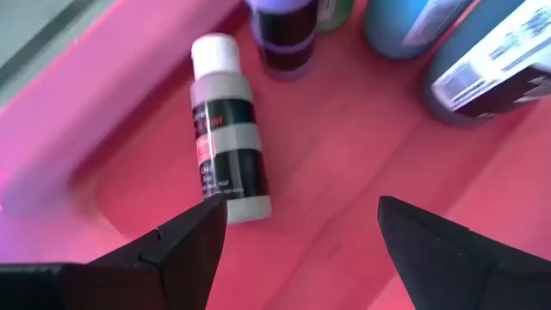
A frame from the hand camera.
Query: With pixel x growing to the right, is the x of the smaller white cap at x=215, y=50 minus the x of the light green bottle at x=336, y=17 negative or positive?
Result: negative
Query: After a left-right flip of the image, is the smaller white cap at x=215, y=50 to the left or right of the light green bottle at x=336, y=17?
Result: right
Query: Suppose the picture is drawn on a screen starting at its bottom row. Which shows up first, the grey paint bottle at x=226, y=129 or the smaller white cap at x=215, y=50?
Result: the grey paint bottle
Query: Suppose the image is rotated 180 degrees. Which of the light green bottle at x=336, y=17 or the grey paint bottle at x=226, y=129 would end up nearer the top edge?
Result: the grey paint bottle
